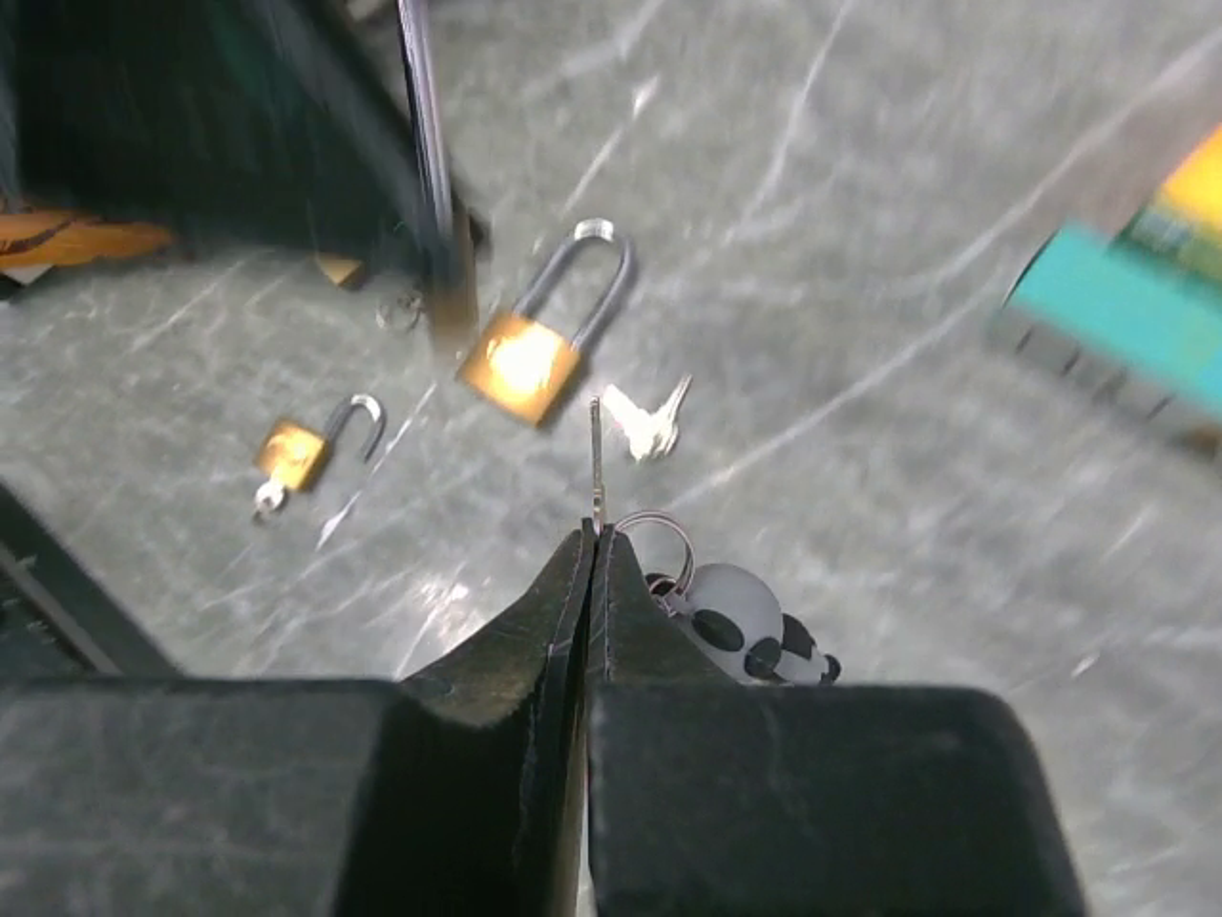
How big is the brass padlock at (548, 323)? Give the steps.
Real size ~ 11.7 cm
Edges: (494, 402), (614, 230)
Size in pixels = sqrt((614 - 494)**2 + (402 - 230)**2) = 210 px
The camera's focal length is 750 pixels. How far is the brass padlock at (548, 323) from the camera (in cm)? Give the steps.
Distance = focal length * real size / size in pixels = 750 * 11.7 / 210 = 41.8 cm
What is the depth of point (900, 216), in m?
0.379
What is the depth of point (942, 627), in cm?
33.4
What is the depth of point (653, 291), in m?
0.401
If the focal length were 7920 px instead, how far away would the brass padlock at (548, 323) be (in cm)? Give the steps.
Distance = focal length * real size / size in pixels = 7920 * 11.7 / 210 = 441.3 cm
